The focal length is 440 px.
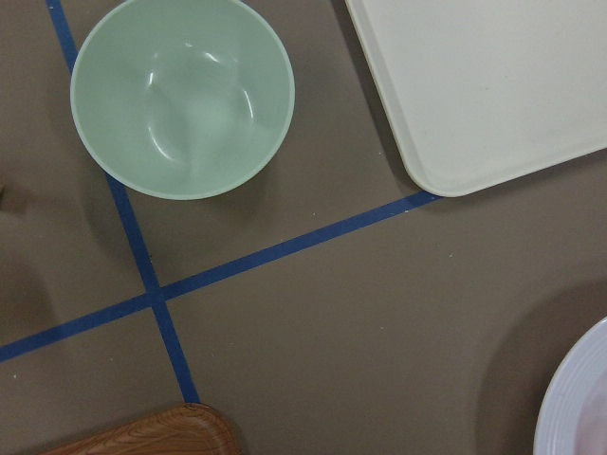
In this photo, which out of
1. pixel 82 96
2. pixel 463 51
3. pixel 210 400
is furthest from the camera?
pixel 463 51

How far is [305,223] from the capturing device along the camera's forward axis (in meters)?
0.321

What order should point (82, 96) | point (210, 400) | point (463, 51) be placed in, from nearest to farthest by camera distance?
point (82, 96), point (210, 400), point (463, 51)

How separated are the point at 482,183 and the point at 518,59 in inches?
4.08

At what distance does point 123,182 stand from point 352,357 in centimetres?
19.2

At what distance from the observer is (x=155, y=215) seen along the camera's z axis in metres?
0.317

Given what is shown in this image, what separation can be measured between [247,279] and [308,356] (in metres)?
0.071

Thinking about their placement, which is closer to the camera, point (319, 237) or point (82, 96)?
point (82, 96)

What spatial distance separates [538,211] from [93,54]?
0.325 meters

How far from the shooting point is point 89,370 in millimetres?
306

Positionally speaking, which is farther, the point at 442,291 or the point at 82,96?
the point at 442,291

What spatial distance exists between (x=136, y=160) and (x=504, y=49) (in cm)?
28.3

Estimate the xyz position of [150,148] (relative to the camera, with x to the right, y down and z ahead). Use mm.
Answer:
(-106, -56, 306)

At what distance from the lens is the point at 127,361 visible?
0.308 m

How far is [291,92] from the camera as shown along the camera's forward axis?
10.62 inches

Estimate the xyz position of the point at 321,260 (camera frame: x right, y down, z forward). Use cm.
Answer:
(1.3, 2.2, 31.9)

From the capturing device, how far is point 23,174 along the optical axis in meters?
0.315

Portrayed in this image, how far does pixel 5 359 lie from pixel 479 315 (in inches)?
13.24

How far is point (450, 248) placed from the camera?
0.323 metres

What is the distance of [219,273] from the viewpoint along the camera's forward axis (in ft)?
1.034

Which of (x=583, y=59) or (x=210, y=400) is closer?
(x=210, y=400)

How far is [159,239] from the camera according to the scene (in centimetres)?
31.6

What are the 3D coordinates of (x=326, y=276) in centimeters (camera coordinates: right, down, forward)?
(1.7, 3.4, 31.8)
